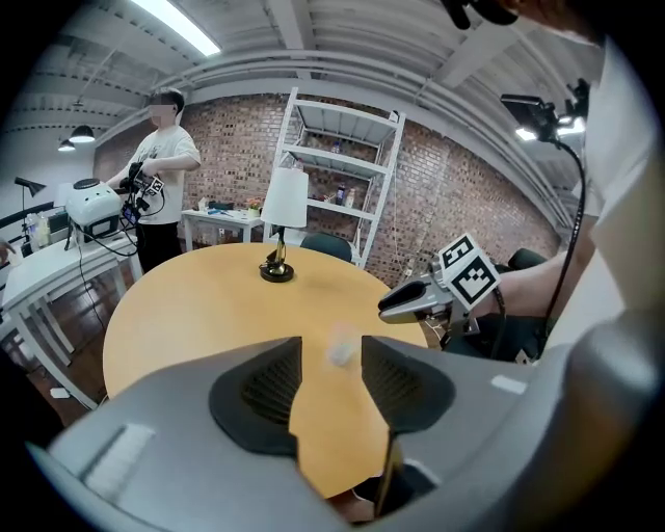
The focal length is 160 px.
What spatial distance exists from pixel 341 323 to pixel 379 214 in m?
1.145

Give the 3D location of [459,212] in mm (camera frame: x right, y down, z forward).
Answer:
(1911, -788, 1928)

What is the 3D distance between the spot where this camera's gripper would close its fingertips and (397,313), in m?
0.158

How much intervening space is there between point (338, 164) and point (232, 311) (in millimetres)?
1605

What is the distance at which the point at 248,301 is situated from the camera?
42.5cm

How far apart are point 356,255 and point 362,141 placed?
4.484 feet

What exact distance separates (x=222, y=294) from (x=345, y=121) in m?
1.730

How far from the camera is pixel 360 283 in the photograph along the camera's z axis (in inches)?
27.64

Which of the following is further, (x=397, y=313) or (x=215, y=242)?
(x=215, y=242)

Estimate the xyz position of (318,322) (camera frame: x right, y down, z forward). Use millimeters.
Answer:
(-41, 164, 424)

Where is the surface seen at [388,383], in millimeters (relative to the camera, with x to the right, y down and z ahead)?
(38, 82, 89)

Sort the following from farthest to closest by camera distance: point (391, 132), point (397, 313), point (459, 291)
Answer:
point (391, 132)
point (397, 313)
point (459, 291)

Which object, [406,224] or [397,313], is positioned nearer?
[397,313]

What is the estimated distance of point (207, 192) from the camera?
6.066 feet

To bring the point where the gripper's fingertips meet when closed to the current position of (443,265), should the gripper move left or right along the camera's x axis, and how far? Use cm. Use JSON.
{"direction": "right", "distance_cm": 15.6}

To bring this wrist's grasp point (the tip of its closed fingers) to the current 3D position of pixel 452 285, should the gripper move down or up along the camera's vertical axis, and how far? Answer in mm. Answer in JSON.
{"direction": "up", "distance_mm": 26}

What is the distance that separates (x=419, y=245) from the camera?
213.6 centimetres

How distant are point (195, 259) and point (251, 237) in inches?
63.64

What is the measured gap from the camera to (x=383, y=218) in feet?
6.591

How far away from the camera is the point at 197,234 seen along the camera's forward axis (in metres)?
2.072

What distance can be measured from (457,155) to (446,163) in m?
0.273

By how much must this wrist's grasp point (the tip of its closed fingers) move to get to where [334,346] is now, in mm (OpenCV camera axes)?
(-6, 115, 189)

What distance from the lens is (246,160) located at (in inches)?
67.55

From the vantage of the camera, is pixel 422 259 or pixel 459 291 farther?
pixel 422 259

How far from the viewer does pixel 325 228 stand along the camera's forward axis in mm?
2065

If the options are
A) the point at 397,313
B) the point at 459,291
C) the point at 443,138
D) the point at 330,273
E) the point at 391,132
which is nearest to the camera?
the point at 459,291

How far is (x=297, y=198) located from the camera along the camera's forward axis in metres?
0.466
